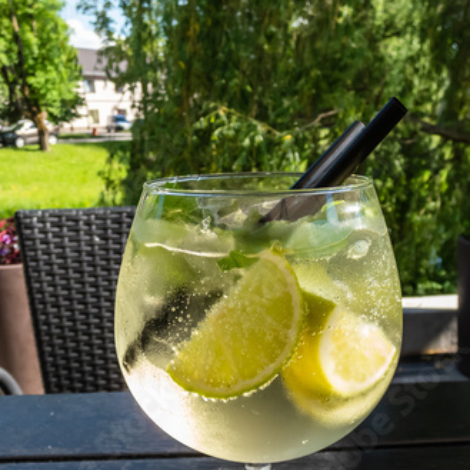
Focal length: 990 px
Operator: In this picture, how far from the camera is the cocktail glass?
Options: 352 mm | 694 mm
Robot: 352 mm
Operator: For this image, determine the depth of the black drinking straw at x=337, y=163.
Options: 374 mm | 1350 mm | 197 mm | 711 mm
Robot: 374 mm
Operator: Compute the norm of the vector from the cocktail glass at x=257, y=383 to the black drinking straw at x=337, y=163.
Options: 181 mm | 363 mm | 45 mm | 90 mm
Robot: 90 mm
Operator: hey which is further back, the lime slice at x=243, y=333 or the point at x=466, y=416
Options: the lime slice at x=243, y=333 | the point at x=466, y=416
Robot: the point at x=466, y=416
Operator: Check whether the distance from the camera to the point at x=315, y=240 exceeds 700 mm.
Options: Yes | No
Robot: No
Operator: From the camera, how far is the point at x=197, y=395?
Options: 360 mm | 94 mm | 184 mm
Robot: 360 mm
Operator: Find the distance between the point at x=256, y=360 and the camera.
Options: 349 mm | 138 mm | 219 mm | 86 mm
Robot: 349 mm
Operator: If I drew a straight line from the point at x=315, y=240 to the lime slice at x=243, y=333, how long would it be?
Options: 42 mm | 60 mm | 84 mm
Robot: 42 mm
